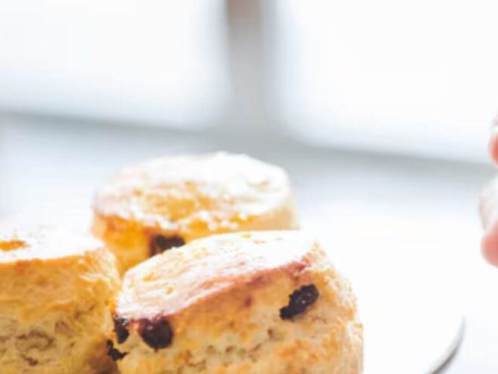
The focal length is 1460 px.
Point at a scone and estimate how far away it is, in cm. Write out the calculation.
Location: (237, 330)
Opposite edges: (116, 332), (361, 330)
Apparent span = sqrt((361 - 116)**2 + (332 - 330)**2) = 245 px
Real span ~ 6.0 cm
Depth = focal length * real span / apparent span = 1460 * 6.0 / 245 = 35.8 cm
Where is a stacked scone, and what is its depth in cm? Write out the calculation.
Location: (189, 202)
Opposite edges: (94, 218), (289, 187)
Apparent span = sqrt((289 - 94)**2 + (218 - 187)**2) = 197 px
Real span ~ 5.9 cm
Depth = focal length * real span / apparent span = 1460 * 5.9 / 197 = 43.7 cm
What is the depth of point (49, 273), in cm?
37.3
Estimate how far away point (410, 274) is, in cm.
43.0
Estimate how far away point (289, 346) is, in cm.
35.8
